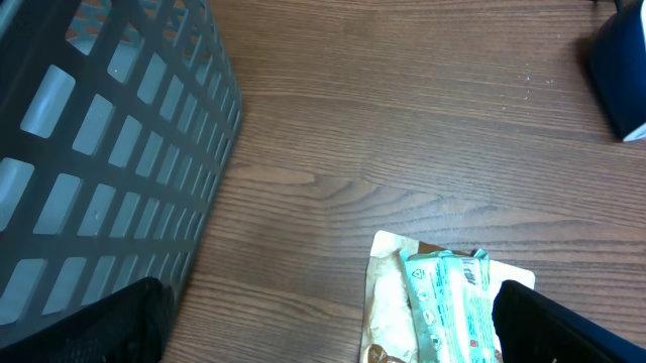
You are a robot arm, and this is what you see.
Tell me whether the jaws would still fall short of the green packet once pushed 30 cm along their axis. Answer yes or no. No
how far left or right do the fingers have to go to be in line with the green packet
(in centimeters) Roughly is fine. From here, 11 cm to the right.
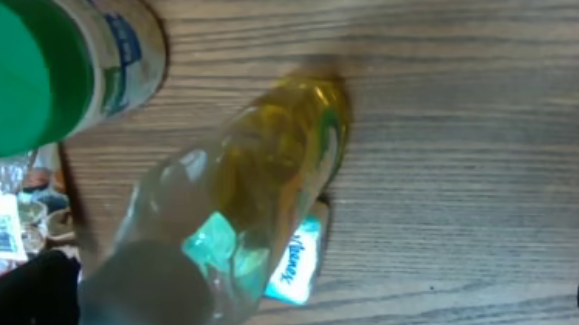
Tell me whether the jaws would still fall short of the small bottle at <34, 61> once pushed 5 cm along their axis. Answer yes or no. Yes
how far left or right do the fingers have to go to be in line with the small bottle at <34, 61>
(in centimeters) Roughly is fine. From here, 11 cm to the left.
